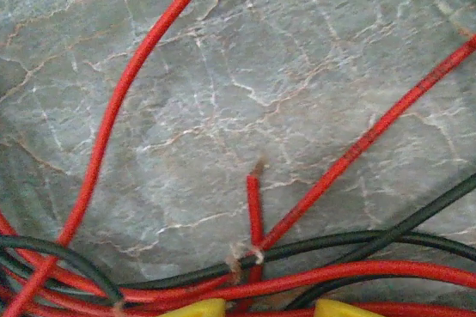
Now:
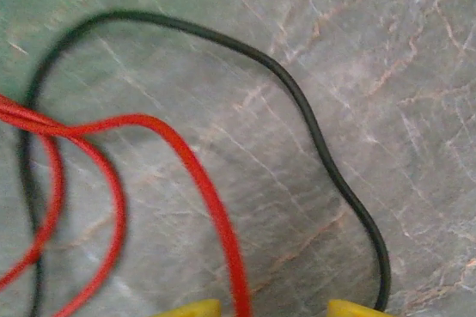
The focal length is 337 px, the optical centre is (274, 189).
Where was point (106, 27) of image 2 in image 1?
out of view
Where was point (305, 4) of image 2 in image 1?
out of view
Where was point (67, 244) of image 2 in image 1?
out of view
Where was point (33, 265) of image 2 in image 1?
out of view
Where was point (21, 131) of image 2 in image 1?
out of view
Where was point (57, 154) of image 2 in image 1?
out of view
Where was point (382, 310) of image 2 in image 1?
on the gripper
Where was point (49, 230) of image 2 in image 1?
out of view
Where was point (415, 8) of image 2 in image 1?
out of view
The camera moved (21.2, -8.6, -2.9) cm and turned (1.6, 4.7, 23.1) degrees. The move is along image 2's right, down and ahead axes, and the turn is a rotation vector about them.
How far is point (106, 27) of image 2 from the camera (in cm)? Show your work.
Same point in image 1: out of view, so can't triangulate
Depth by eye ≈ 11.1 cm
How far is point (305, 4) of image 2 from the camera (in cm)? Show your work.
Same point in image 1: out of view, so can't triangulate
Depth by eye ≈ 10.7 cm
